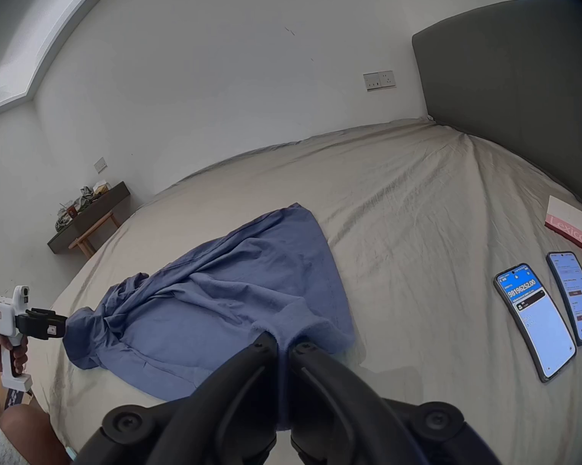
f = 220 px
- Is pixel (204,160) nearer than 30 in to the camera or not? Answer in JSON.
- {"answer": false}
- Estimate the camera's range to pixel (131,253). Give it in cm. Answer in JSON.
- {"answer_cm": 65.4}
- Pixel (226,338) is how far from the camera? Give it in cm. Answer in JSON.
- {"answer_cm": 26.3}
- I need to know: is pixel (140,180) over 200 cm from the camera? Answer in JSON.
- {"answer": false}
